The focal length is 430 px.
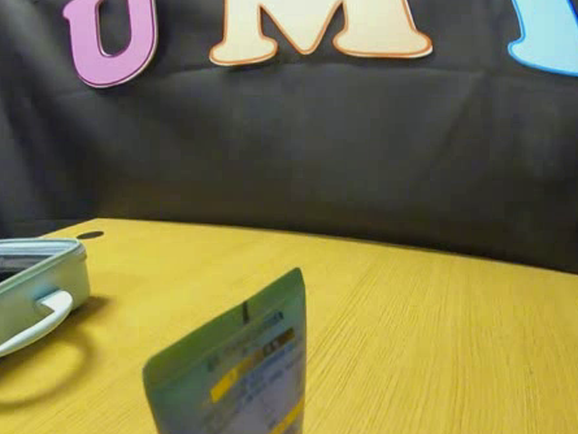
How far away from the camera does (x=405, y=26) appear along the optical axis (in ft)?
1.920

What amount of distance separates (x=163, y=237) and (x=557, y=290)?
2.001 ft

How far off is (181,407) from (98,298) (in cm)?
41.7

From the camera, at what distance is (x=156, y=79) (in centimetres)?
73.0

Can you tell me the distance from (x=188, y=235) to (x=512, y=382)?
54.7cm

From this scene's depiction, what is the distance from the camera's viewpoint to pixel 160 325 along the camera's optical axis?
1.214ft

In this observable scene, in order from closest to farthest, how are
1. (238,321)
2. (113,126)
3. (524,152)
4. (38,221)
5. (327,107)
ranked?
1. (238,321)
2. (524,152)
3. (327,107)
4. (113,126)
5. (38,221)

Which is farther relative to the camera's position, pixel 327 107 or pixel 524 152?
pixel 327 107

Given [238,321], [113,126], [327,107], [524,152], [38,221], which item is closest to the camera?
[238,321]

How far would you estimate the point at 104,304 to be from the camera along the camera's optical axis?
1.346 ft

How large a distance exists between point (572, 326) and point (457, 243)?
0.833ft

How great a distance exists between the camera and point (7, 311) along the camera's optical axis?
0.281 meters

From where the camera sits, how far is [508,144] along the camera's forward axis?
56.0 centimetres

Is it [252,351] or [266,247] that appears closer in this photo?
[252,351]

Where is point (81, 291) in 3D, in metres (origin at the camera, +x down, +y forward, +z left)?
(0.077, 0.376, 0.209)

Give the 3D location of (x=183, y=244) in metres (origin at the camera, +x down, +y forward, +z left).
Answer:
(0.046, 0.626, 0.161)

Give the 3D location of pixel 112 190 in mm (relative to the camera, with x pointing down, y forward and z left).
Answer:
(-78, 813, 359)

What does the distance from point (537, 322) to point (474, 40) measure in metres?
0.475

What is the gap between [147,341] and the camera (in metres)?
0.337

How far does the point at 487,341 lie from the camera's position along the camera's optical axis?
0.342m

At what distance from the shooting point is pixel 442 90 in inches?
22.95

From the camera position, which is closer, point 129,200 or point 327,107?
point 327,107

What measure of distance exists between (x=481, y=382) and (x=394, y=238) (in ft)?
1.243
